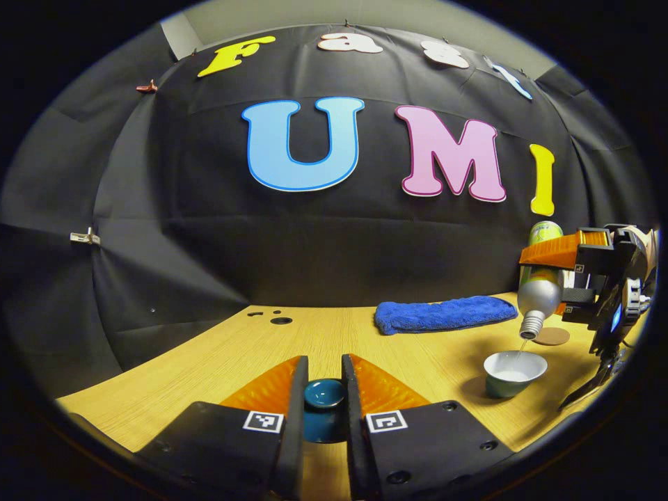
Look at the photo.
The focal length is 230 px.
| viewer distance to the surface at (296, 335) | 0.426 m |
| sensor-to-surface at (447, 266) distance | 0.597 m |
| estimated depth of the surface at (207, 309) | 0.575 m |
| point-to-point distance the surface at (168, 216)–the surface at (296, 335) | 0.516 m |
